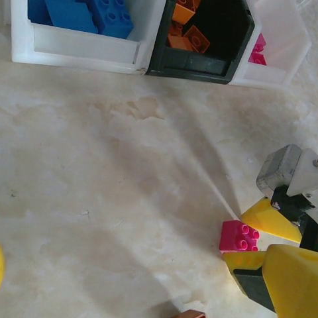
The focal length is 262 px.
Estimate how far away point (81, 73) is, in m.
0.252
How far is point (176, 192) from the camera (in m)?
0.264
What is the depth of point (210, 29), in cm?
31.9
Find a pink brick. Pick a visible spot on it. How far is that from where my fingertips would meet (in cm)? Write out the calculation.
Where the fingertips would meet: at (133, 256), depth ≈ 9.4 cm
Pink brick: at (238, 236), depth ≈ 26.0 cm
Ahead = object depth − fingertip depth = 26.0 − 9.4 = 16.6 cm
Right of the fingertips ≈ 10.7 cm
Down from the fingertips ≈ 4.1 cm
Total distance = √(ahead² + right² + down²) = √(16.6² + 10.7² + 4.1²) = 20.2 cm
